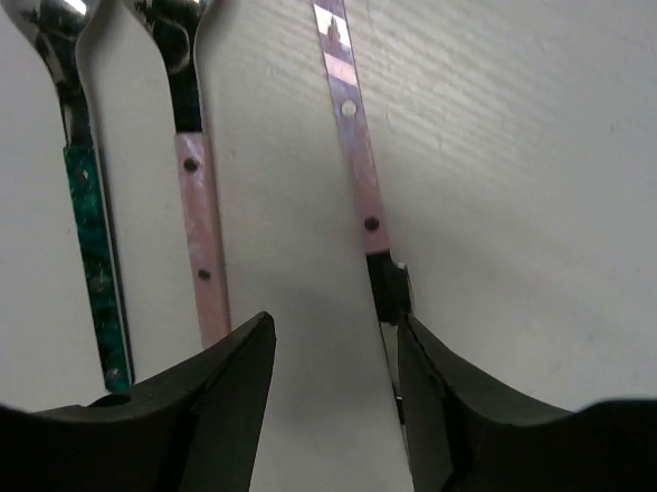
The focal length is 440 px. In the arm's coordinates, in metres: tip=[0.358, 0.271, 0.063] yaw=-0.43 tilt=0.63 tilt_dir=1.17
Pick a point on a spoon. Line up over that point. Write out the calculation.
Spoon: pixel (54, 25)
Spot straight below the gripper: (342, 284)
Gap right in the image ≈ -0.107 m
Gap up in the image ≈ 0.103 m
Image right, in the arm's axes = (cos(yaw), sin(yaw)) = (cos(-0.43), sin(-0.43)) = (0.909, -0.417)
Image up, in the arm's axes = (-sin(yaw), cos(yaw)) = (0.417, 0.909)
Move = gap right · image right + gap up · image up = -0.107 · (0.909, -0.417) + 0.103 · (0.417, 0.909) = (-0.054, 0.138) m
New position = tip + move = (0.358, 0.271) + (-0.054, 0.138) = (0.304, 0.409) m
Distance to move = √((-0.054)² + 0.138²) = 0.148 m
Lined up to begin with (within 0.02 m)? 0.148 ≥ 0.02, so no
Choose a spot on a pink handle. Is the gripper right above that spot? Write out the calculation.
Pink handle: pixel (198, 184)
Spot straight below the gripper: (342, 284)
Gap right in the image ≈ -0.059 m
Gap up in the image ≈ 0.044 m
Image right, in the arm's axes = (cos(yaw), sin(yaw)) = (cos(-0.43), sin(-0.43)) = (0.909, -0.417)
Image up, in the arm's axes = (-sin(yaw), cos(yaw)) = (0.417, 0.909)
Move = gap right · image right + gap up · image up = -0.059 · (0.909, -0.417) + 0.044 · (0.417, 0.909) = (-0.035, 0.065) m
New position = tip + move = (0.358, 0.271) + (-0.035, 0.065) = (0.323, 0.336) m
Distance to move = √((-0.035)² + 0.065²) = 0.074 m
Lined up (within 0.02 m)? 0.074 ≥ 0.02, so no
